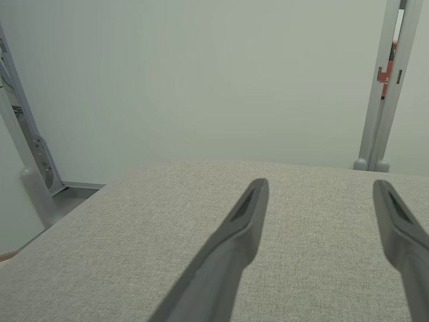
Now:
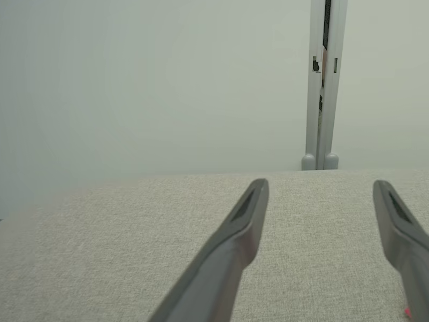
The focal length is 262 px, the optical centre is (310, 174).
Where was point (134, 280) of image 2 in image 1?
hidden
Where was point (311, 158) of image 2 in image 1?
[363, 162]
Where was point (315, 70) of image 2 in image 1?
[379, 80]
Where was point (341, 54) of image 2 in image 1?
[405, 67]
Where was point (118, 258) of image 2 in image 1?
[219, 218]
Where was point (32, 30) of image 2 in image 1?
[142, 28]
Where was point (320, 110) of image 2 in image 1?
[378, 118]
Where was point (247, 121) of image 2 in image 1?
[309, 121]
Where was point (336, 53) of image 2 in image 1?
[401, 65]
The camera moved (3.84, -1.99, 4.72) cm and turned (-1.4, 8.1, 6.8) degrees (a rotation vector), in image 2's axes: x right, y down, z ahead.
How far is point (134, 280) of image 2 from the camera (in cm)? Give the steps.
Match in image 1: hidden, so can't triangulate
Depth by eye ≈ 21.7 cm
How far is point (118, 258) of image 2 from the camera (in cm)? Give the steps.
Match in image 1: (219, 218)
Lens distortion: too large to triangulate
Depth by eye ≈ 23.6 cm
